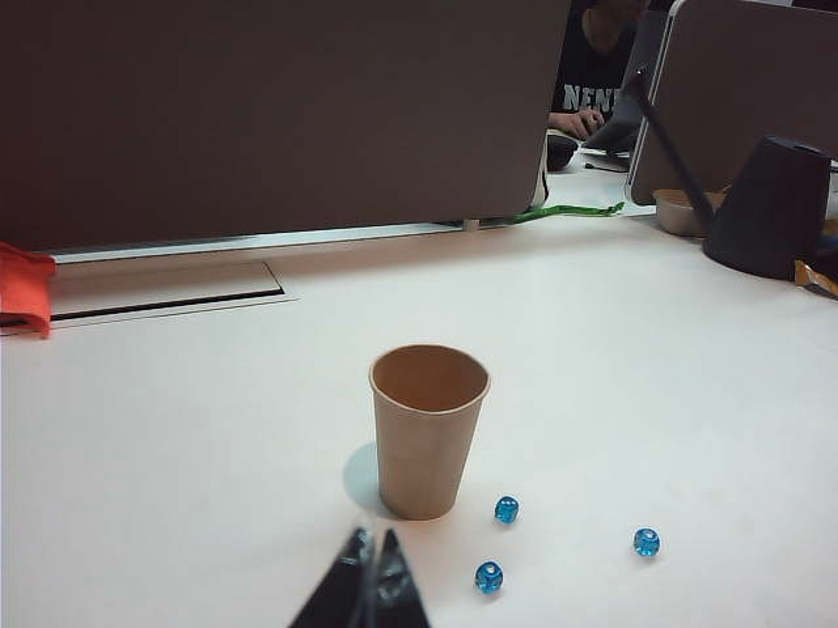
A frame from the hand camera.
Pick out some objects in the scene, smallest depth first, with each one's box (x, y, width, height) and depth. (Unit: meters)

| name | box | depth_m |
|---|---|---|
| blue glass marble | [474, 561, 29, 34] | 0.334 |
| blue glass marble | [634, 529, 26, 27] | 0.370 |
| blue glass marble | [495, 496, 24, 29] | 0.382 |
| brown paper cup | [369, 345, 121, 174] | 0.403 |
| orange cloth | [0, 242, 55, 96] | 0.579 |
| dark desk divider panel | [0, 0, 568, 250] | 0.618 |
| black cone-shaped object | [703, 136, 127, 144] | 0.814 |
| laptop | [626, 0, 212, 204] | 0.958 |
| green strap | [509, 201, 116, 23] | 0.996 |
| black computer mouse | [546, 135, 31, 38] | 1.268 |
| laptop | [583, 10, 85, 144] | 1.332 |

